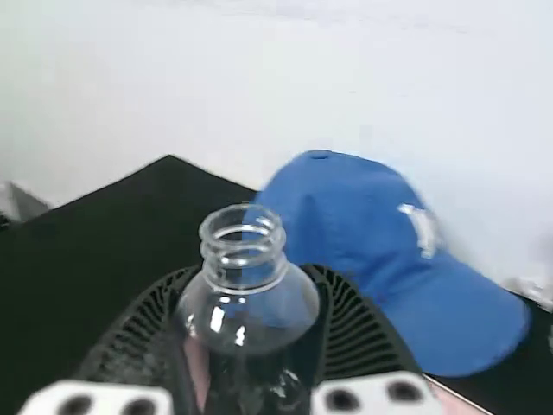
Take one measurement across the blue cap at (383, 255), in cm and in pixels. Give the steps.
Physical size ≈ 21.9 cm
Edges: (289, 162), (493, 365)
Size in the image = √((493 − 289)² + (365 − 162)²) = 288 px
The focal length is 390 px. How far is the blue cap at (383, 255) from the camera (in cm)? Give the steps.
Distance from the camera = focal length × physical size / size in the image = 390 × 21.9 / 288 = 29.7 cm
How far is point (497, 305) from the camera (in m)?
0.321
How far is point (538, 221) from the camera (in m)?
0.355
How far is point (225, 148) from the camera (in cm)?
54.7
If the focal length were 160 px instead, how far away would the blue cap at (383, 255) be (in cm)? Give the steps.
Distance from the camera = focal length × physical size / size in the image = 160 × 21.9 / 288 = 12.2 cm
